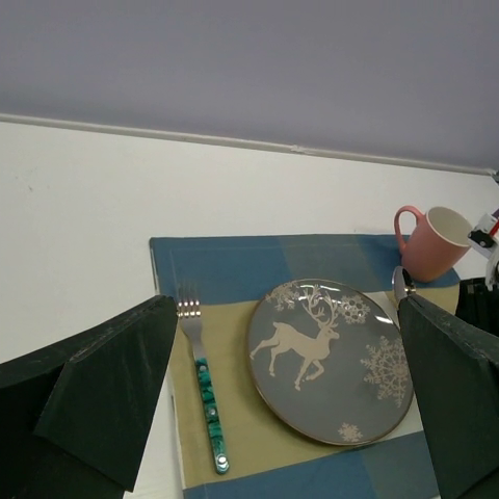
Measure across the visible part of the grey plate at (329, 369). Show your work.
True size: about 20.8 cm
Opposite edges: (308, 279), (346, 443)
Size in the image = sqrt((346 - 308)^2 + (443 - 279)^2) = 168 px
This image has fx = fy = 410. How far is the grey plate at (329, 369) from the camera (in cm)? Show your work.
Depth = focal length * true size / size in the image = 410 * 20.8 / 168 = 50.8 cm
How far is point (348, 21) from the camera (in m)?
0.623
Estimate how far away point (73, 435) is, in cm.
8.4
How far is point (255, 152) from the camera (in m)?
0.728
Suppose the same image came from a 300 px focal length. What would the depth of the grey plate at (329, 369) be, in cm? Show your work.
Depth = focal length * true size / size in the image = 300 * 20.8 / 168 = 37.1 cm
